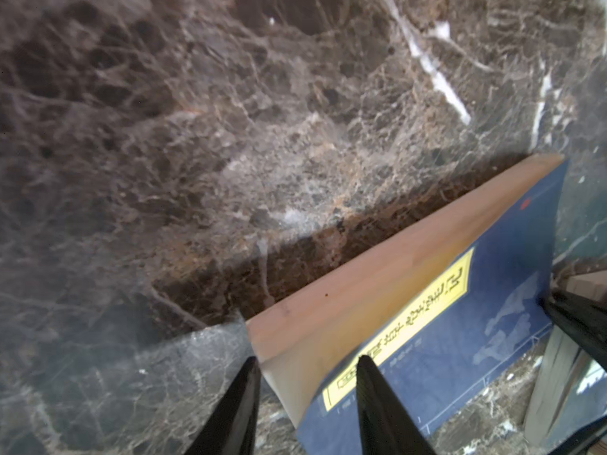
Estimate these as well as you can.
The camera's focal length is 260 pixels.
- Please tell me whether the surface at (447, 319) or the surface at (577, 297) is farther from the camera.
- The surface at (577, 297)
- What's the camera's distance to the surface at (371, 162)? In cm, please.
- 12 cm
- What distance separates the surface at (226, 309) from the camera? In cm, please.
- 11 cm
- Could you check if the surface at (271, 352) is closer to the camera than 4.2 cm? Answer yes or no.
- No
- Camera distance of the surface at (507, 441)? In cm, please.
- 23 cm
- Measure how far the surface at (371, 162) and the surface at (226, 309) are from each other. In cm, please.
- 9 cm
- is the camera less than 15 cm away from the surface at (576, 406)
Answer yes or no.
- No
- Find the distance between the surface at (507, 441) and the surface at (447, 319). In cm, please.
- 19 cm
